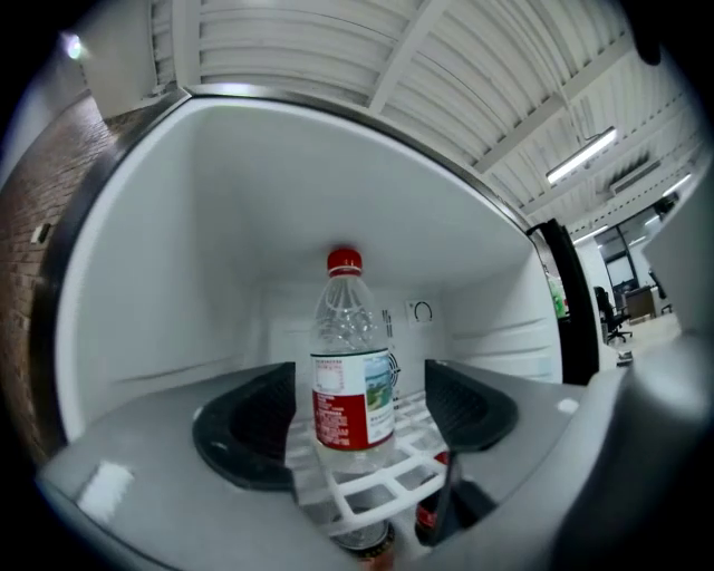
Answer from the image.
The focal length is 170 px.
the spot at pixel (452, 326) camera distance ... 30.8 centimeters
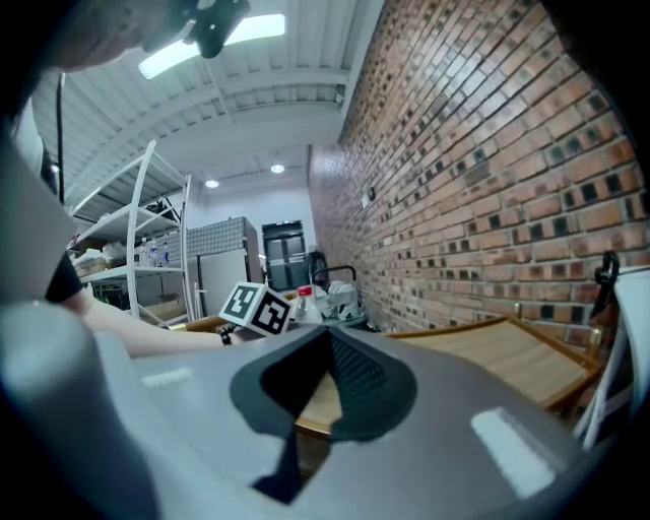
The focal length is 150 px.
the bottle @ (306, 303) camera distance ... 32.2 centimeters
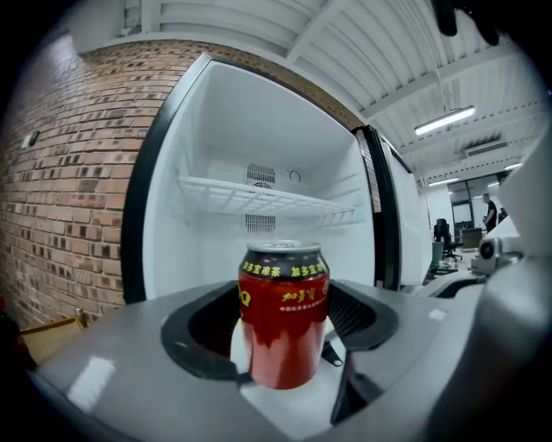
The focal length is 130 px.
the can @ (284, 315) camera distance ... 7.6 centimeters
